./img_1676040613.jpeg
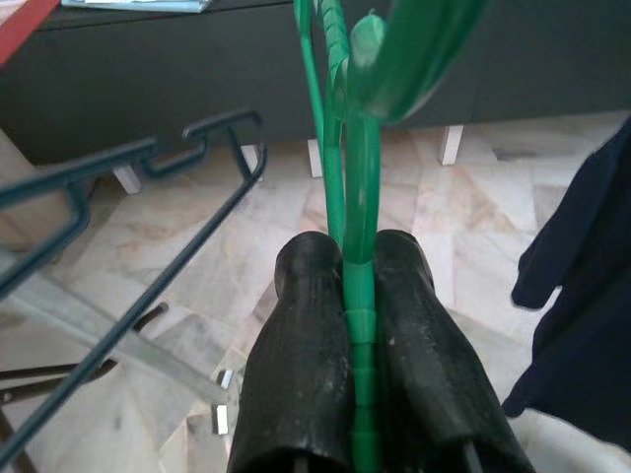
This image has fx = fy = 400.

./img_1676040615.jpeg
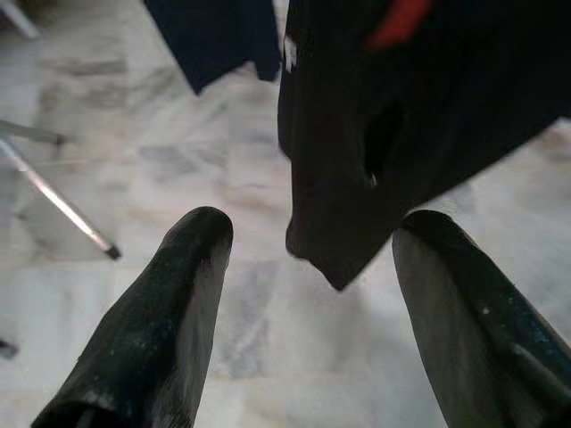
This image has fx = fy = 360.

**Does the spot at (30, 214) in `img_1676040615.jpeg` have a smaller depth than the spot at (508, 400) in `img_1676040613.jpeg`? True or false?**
False.

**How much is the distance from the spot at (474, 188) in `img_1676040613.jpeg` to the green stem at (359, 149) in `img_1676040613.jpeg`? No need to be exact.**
Around 46 inches.

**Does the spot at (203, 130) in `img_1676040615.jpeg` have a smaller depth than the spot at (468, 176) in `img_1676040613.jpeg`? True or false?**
True.

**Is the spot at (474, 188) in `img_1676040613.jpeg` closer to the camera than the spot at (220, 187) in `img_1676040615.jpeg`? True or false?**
False.

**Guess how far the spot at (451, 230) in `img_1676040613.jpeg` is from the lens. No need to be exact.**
Around 41 inches.

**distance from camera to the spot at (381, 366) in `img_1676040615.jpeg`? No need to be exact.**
Around 28 inches.

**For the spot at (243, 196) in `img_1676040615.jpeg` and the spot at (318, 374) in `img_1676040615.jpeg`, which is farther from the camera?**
The spot at (243, 196) in `img_1676040615.jpeg`.

